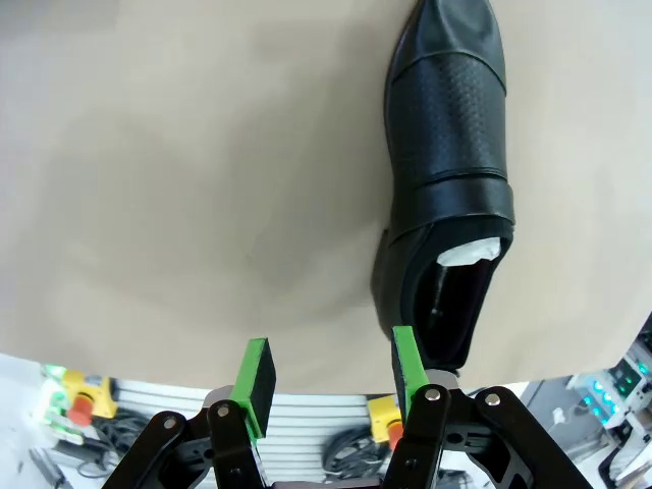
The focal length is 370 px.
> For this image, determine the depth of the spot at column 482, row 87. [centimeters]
20.0
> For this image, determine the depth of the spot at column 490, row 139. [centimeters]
20.2
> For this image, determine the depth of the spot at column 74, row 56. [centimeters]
19.0
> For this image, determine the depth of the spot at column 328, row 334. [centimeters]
33.2
